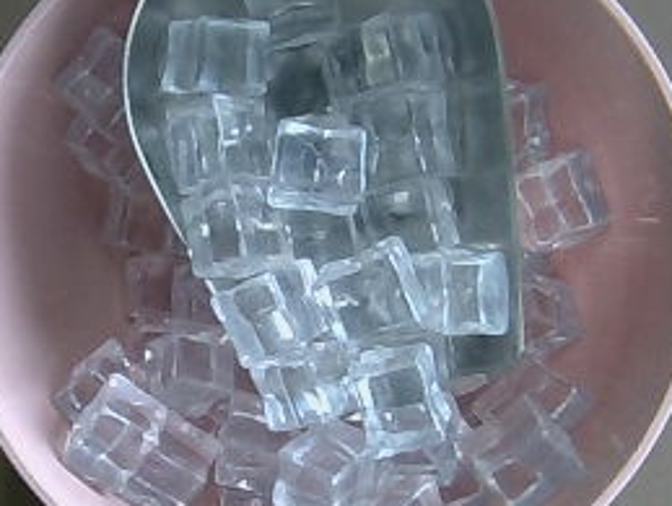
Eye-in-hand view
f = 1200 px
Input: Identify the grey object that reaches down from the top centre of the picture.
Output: It is a metal scoop.
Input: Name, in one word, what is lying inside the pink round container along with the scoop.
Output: Ice
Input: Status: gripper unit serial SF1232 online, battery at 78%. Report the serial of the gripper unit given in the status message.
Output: SF1232
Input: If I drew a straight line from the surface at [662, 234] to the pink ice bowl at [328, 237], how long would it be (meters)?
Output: 0.09
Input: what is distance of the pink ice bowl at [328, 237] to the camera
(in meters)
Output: 0.33
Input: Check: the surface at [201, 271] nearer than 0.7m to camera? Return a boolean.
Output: True
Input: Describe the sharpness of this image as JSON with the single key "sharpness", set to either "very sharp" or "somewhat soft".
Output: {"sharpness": "somewhat soft"}
